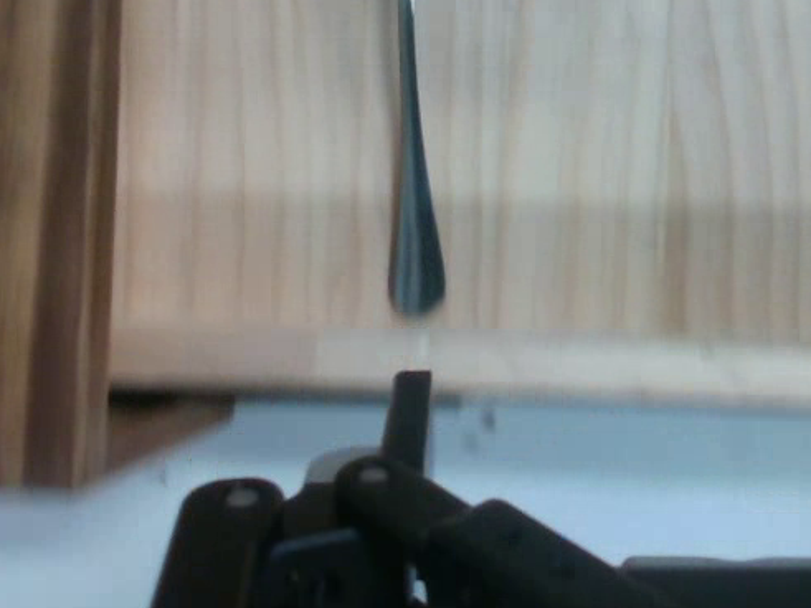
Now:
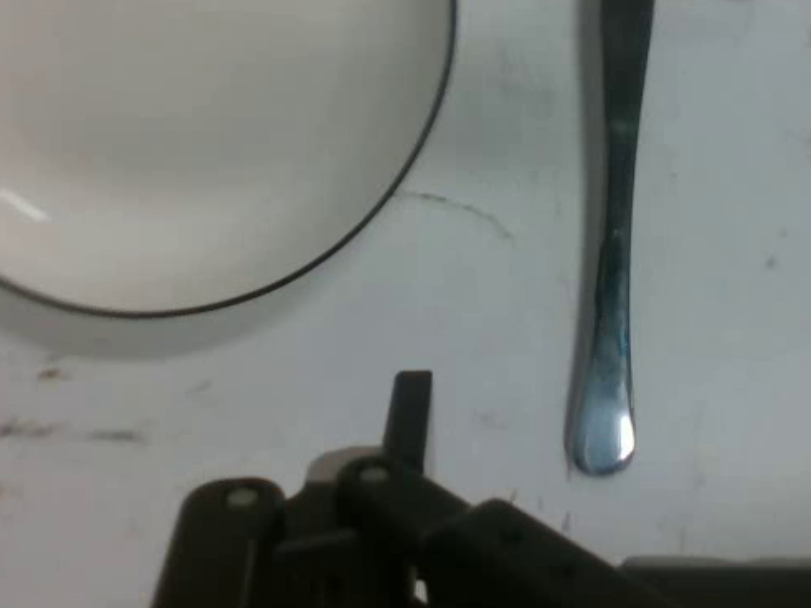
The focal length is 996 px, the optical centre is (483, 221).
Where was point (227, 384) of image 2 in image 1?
out of view
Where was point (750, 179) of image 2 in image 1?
out of view
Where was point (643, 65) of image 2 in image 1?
out of view
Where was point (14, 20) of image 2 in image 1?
out of view
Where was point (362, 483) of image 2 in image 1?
on the gripper
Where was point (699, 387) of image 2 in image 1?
out of view
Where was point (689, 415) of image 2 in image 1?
out of view
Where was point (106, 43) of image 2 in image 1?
out of view
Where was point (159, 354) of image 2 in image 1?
out of view
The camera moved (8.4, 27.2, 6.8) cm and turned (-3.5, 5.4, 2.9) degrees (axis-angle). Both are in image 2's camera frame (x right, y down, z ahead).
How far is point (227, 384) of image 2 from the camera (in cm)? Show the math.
In image 1: out of view, so can't triangulate
Estimated depth ~ 31.8 cm
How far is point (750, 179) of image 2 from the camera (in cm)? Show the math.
In image 1: out of view, so can't triangulate
Estimated depth ~ 32.5 cm
